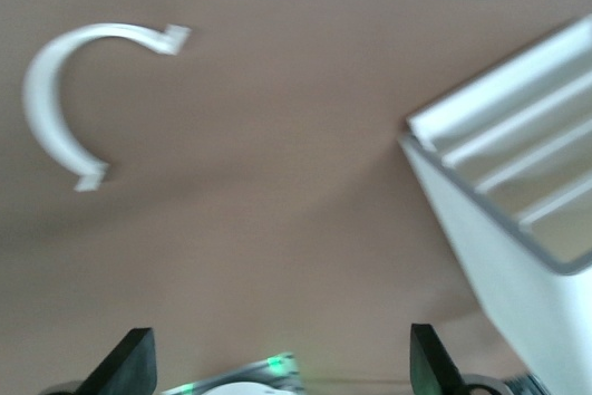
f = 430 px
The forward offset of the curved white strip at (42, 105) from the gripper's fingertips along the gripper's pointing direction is 11 in.
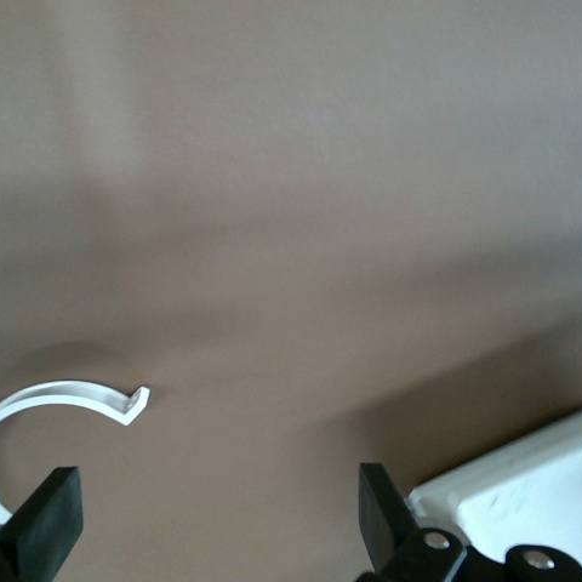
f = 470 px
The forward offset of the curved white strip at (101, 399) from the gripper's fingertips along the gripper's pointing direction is 9 in.
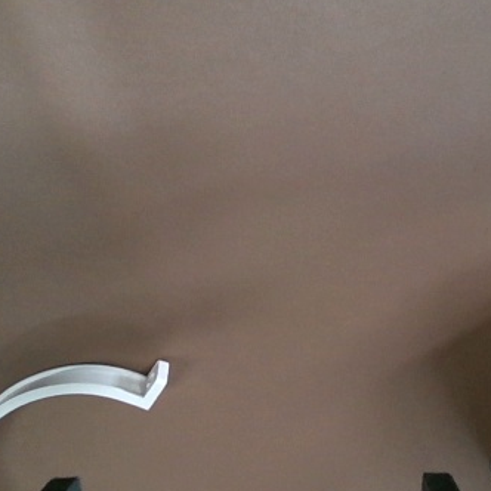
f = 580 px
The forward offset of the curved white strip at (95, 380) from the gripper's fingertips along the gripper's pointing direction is 8 in.
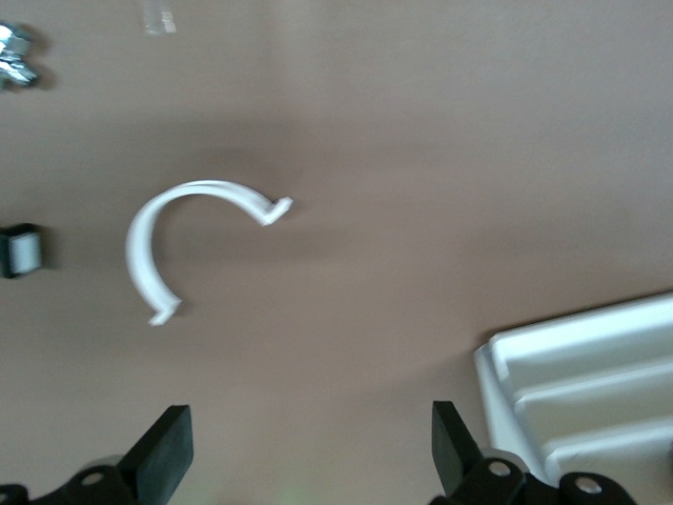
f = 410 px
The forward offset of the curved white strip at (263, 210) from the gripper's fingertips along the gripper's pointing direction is 10 in.
